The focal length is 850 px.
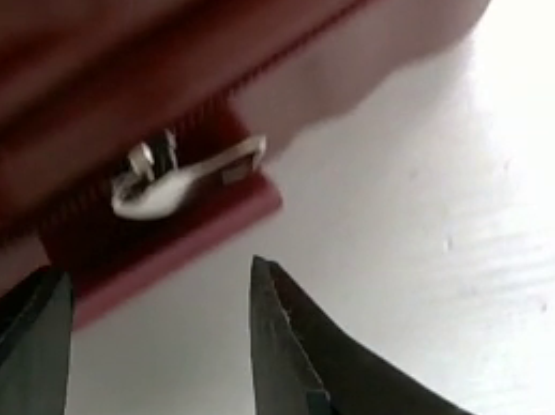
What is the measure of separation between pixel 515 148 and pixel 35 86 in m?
0.16

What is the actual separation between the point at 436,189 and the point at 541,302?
0.04 metres

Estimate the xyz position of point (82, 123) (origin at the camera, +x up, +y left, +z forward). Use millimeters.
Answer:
(14, 31, 134)

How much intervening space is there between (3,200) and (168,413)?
0.404ft

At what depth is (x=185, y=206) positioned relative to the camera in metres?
0.18

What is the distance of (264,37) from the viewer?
5.31 inches

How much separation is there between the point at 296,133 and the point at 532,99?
0.07 meters

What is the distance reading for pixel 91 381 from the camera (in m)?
0.25

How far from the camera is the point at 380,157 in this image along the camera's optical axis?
24.9 cm

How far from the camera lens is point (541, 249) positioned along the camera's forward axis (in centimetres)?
24.1

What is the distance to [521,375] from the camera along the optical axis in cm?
23.8

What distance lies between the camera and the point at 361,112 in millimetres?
251

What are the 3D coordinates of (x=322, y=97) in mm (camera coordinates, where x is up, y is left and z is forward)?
(27, -11, 207)

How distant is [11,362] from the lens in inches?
3.93

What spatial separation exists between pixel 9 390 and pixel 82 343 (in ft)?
0.52

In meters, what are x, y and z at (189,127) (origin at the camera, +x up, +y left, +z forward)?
(0.015, 0.016, 0.153)

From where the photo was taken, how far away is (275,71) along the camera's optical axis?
159 millimetres

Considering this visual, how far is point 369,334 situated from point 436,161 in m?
0.05
